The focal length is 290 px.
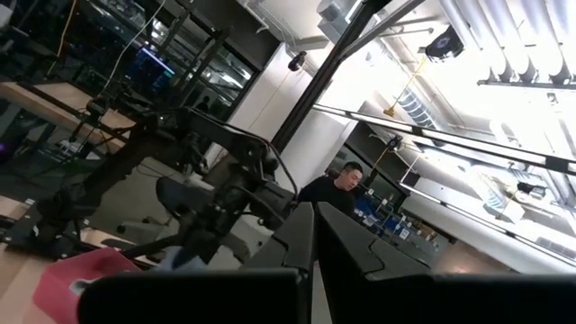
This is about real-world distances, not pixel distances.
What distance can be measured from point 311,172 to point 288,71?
1.685 metres

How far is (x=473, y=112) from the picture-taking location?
3.249 m

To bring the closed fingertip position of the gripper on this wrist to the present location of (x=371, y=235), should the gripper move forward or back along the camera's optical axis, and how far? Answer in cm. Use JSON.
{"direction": "back", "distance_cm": 3.3}

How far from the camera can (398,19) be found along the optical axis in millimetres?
715

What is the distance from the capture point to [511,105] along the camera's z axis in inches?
90.18

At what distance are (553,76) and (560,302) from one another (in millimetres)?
2338

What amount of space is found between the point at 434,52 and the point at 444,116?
1487 mm

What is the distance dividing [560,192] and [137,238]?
408.1cm

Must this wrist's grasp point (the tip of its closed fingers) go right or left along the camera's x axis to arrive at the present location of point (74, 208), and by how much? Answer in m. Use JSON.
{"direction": "left", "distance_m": 0.503}

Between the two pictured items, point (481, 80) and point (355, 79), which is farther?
point (355, 79)

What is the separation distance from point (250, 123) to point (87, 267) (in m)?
4.110

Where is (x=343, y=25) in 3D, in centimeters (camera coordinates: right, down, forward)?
(51.1, -133.1, 277.6)

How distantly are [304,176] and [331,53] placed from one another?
12.587 feet

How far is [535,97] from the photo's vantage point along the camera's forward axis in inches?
79.86

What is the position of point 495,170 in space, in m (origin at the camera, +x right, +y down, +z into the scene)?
(2.533, 0.070, 3.562)

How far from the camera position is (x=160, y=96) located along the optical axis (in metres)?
3.213

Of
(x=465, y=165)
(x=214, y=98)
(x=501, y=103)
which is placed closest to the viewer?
(x=501, y=103)

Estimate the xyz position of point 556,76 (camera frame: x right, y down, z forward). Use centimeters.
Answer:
(157.5, -51.9, 170.6)

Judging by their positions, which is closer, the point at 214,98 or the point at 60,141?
the point at 60,141

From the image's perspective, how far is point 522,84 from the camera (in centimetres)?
188.3

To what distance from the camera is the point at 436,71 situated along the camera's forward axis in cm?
312.2

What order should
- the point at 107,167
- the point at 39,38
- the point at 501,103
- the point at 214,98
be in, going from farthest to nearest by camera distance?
the point at 214,98, the point at 39,38, the point at 501,103, the point at 107,167

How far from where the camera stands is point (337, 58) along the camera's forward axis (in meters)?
0.817

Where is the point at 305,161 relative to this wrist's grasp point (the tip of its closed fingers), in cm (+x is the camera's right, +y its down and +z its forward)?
(23.8, -7.2, 451.7)

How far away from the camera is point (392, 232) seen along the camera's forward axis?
5167 millimetres

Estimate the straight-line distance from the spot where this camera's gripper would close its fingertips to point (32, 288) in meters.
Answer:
0.727

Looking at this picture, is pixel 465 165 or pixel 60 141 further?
pixel 465 165
